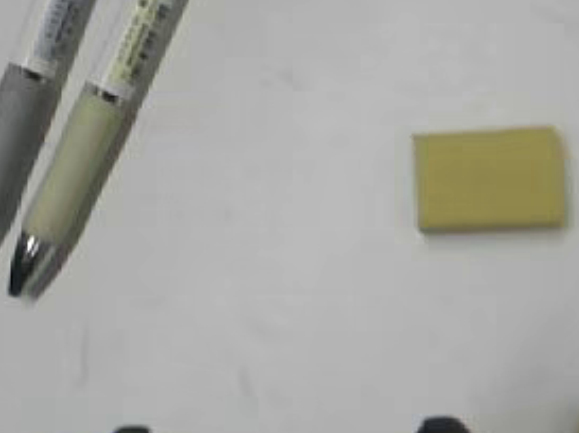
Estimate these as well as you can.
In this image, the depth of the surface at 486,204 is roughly 22.1 cm.
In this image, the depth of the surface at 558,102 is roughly 22.9 cm.
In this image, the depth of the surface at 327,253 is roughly 23.7 cm.
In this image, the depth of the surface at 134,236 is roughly 24.9 cm.
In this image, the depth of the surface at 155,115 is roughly 25.2 cm.
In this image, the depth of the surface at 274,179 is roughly 24.2 cm.
